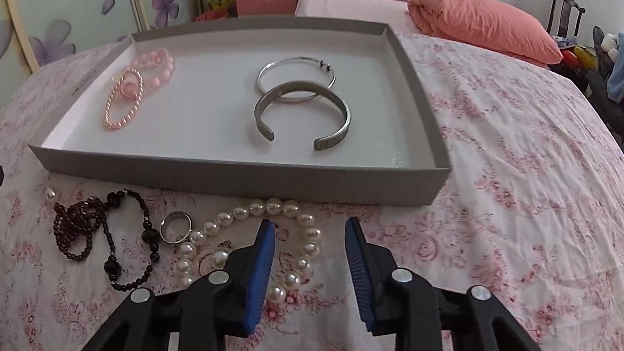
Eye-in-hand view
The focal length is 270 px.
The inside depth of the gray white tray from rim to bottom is 0.032m.
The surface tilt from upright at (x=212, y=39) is 40°.
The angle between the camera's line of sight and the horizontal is 52°.
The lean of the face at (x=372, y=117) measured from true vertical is 90°.
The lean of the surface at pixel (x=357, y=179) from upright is 3°.
